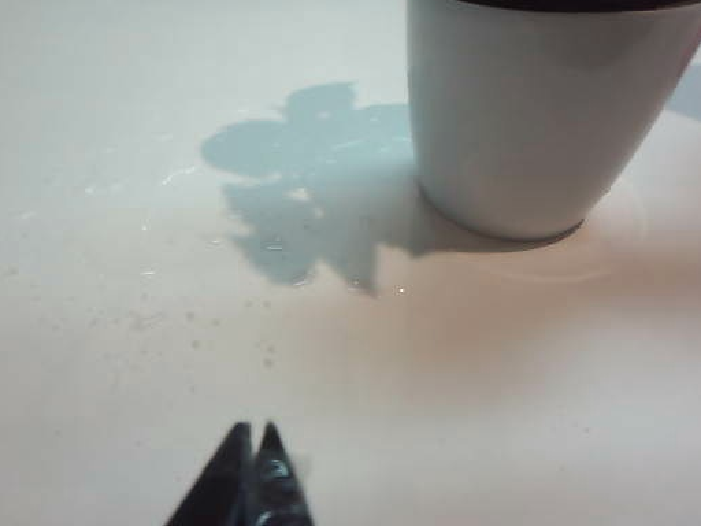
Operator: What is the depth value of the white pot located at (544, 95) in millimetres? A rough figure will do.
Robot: 240 mm.
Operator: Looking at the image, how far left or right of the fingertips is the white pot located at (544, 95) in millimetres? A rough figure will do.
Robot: 96 mm to the right.
